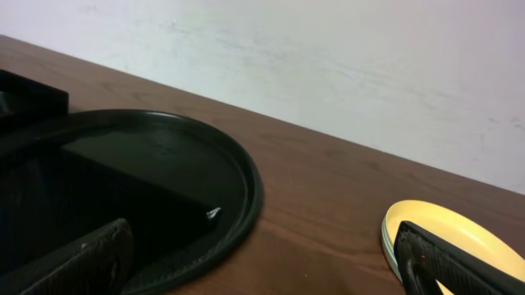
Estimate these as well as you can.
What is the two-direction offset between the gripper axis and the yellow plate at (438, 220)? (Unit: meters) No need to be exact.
You'd move 0.26 metres to the right and 0.19 metres down.
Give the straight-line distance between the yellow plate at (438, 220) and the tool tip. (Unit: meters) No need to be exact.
Looks like 0.40 metres.
